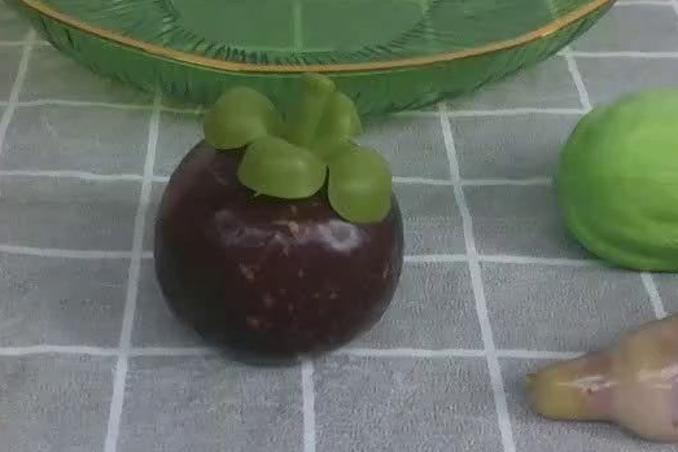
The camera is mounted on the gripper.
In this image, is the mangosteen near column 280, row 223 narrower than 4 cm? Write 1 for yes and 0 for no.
0
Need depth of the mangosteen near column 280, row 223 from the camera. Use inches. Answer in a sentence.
From the viewpoint of this photo, the mangosteen near column 280, row 223 is 10.6 in away.
